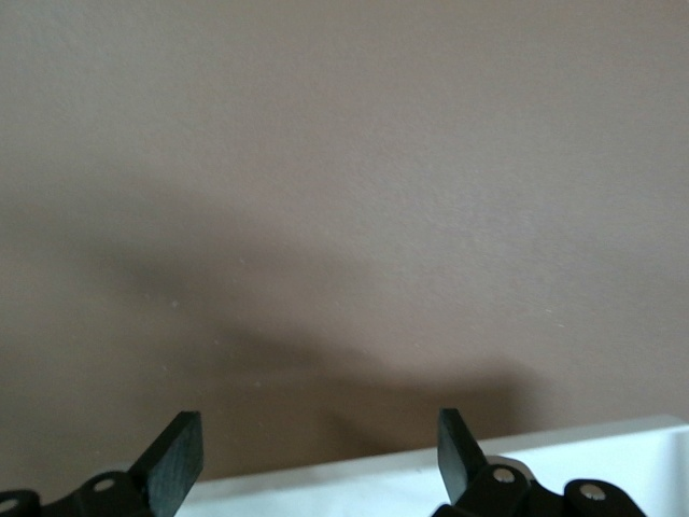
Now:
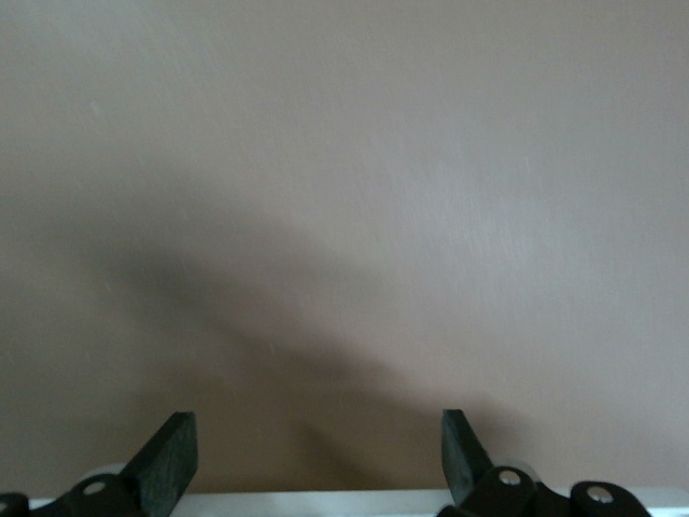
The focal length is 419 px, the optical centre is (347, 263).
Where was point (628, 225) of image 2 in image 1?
[638, 359]
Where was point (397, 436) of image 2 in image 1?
out of view
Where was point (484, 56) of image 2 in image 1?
[506, 232]
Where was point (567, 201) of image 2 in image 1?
[585, 345]
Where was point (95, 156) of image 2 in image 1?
[178, 348]
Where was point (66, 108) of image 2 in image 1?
[150, 310]
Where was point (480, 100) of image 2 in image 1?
[505, 269]
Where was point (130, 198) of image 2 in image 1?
[212, 380]
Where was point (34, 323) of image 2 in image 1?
hidden
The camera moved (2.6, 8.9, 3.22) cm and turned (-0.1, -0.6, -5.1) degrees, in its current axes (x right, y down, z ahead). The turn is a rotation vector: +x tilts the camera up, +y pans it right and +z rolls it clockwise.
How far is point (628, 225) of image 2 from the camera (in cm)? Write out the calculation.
Match in image 1: (638, 359)
Lens distortion: small
Corrected for the turn = (638, 359) rotated by (0.1, 0.6, 5.1) degrees = (635, 385)
Disparity in y = 385 − 225 = 160 px
Pixels from centre = 385 − 263 = 122 px
Depth = (focal length × move down − pixels from centre × move ahead) / disparity = (419 × 8.9 − 122 × 3.22) / 160 = (3729.1 − 392.84) / 160 = 3336.26 / 160 = 20.9 cm
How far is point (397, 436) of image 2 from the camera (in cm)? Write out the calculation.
Match in image 1: out of view, so can't triangulate
Depth ≈ 21.3 cm
